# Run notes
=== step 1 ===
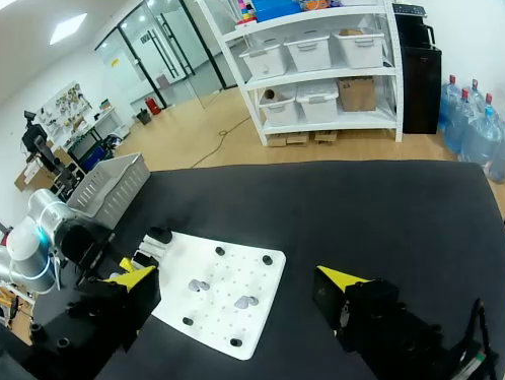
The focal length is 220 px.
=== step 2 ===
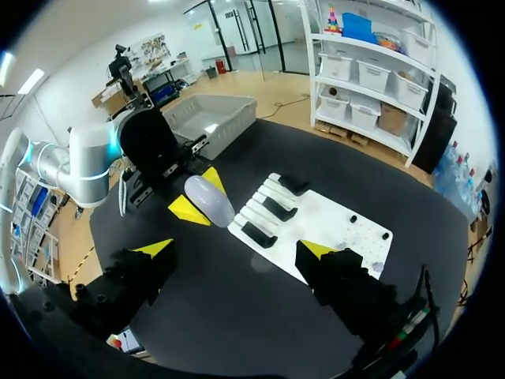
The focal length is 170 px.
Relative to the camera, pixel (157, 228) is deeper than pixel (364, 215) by 9.2 cm.
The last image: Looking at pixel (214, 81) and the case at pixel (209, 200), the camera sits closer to the case at pixel (209, 200).
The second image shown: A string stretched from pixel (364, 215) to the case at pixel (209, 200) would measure 29.2 cm.
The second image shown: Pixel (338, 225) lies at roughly 25.8 cm from the camera.
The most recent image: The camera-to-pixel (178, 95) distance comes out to 335.3 cm.
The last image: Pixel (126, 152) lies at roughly 16.4 cm from the camera.
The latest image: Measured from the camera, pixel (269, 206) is 29.2 cm away.
